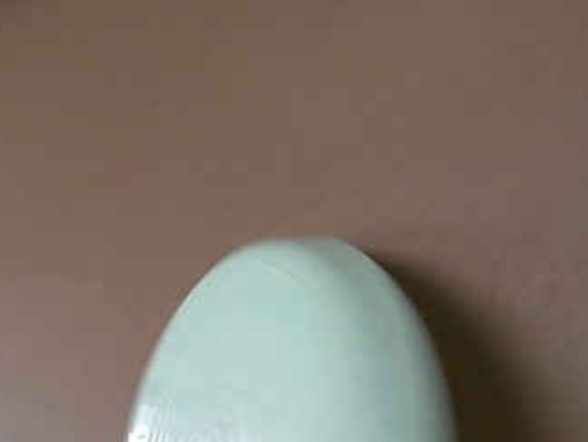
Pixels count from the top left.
### depth of the spot at pixel <287, 435>
Tell me briefly.
23.7 centimeters from the camera.

### depth of the spot at pixel <338, 314>
Tell me briefly.
23.2 centimeters from the camera.

### depth of the spot at pixel <563, 414>
Tell me briefly.
21.5 centimeters from the camera.

### depth of the spot at pixel <520, 2>
Tell me briefly.
25.3 centimeters from the camera.

